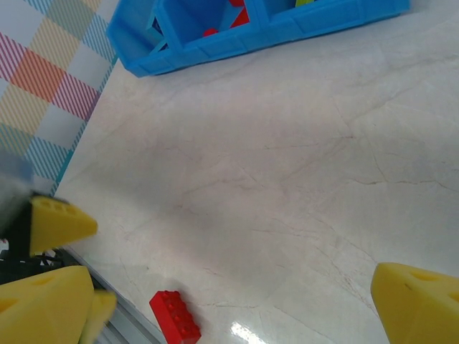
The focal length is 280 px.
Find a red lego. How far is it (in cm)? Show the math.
Location: (179, 329)
Edges: (159, 325), (188, 312)
Span in pixels = sqrt((188 - 159)^2 + (325 - 312)^2) = 32 px
Physical span: about 3.4 cm
Distance from the camera = focal length * physical span / span in pixels = 280 * 3.4 / 32 = 29.8 cm
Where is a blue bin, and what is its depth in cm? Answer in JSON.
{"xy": [145, 24], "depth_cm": 54.9}
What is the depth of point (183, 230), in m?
0.38
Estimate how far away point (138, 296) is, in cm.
38.7
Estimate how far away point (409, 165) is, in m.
0.25
